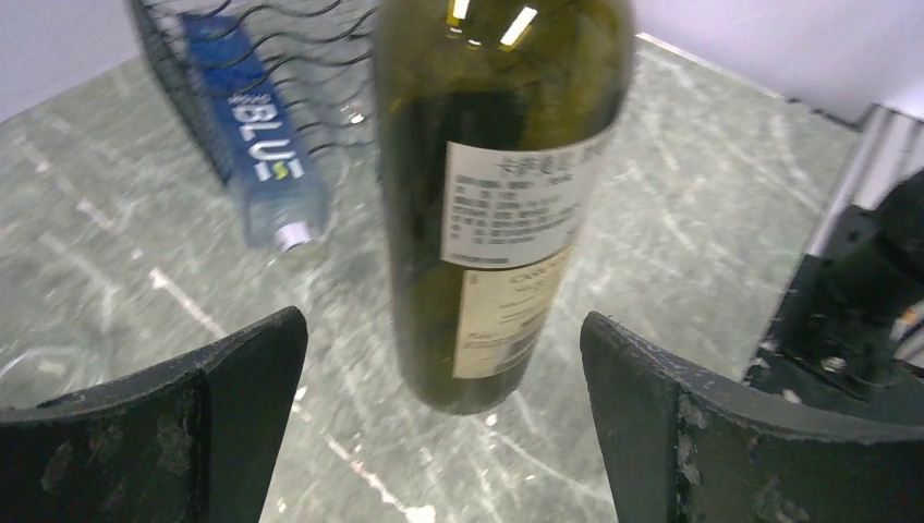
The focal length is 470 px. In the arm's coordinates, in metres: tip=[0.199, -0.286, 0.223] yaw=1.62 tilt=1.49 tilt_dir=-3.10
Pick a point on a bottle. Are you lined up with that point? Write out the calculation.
Bottle: at (505, 71)
Where the gripper would land if it went straight down: (434, 462)
Offset right in the image: about 0.011 m
Offset up in the image: about 0.026 m
Image right, in the arm's axes = (cos(yaw), sin(yaw)) = (cos(1.62), sin(1.62)) = (-0.049, 0.999)
Image up, in the arm's axes = (-sin(yaw), cos(yaw)) = (-0.999, -0.049)
Move = offset right * image right + offset up * image up = 0.011 * (-0.049, 0.999) + 0.026 * (-0.999, -0.049) = (-0.027, 0.010) m
Target = tip + move = (0.199, -0.286) + (-0.027, 0.010) = (0.172, -0.276) m
Distance to move = sqrt((-0.027)^2 + 0.010^2) = 0.029 m
Lined up (within 0.02 m)? 0.029 >= 0.02, so no
